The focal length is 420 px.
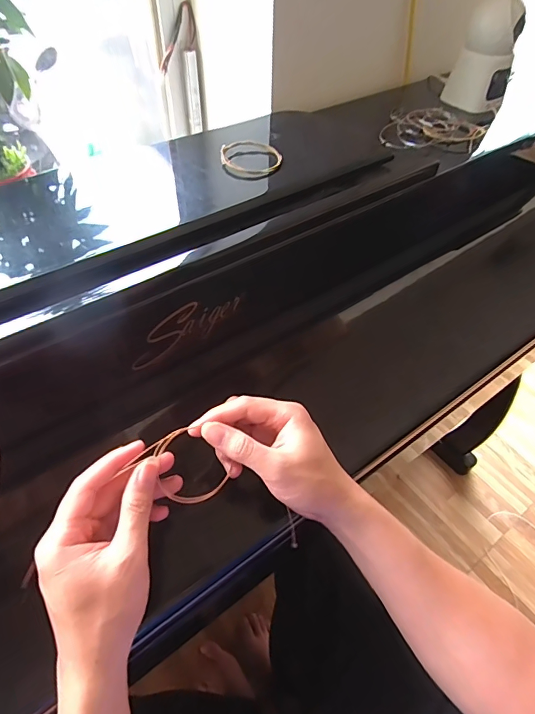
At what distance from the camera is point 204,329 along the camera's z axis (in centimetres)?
41.9

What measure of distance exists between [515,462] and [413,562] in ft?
3.550

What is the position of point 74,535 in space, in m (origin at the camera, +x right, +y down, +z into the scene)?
(-0.125, 0.116, 0.272)

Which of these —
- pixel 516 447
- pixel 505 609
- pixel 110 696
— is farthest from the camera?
pixel 516 447

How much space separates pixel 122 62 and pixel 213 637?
174.5 centimetres

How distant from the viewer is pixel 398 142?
54.1 cm

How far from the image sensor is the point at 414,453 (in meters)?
1.219

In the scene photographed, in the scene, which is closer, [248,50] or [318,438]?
[318,438]

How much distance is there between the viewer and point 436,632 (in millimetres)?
328

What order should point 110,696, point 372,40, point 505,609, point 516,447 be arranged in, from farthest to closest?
1. point 516,447
2. point 372,40
3. point 505,609
4. point 110,696

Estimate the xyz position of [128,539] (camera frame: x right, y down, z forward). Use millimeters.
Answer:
(-91, 120, 276)

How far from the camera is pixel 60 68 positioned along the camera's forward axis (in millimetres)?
1299

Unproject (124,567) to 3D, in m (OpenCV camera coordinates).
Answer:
(-0.091, 0.135, 0.268)

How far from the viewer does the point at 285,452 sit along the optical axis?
321 mm

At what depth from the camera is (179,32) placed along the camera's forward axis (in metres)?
0.628

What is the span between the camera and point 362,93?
0.688 m

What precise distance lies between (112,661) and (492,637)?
0.904 feet

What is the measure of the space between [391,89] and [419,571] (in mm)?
682

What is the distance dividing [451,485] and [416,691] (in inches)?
33.31

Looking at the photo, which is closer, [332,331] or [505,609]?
[505,609]

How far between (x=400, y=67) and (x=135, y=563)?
0.763 metres

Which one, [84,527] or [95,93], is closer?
[84,527]

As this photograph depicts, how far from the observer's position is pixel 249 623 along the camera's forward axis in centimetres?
95.6
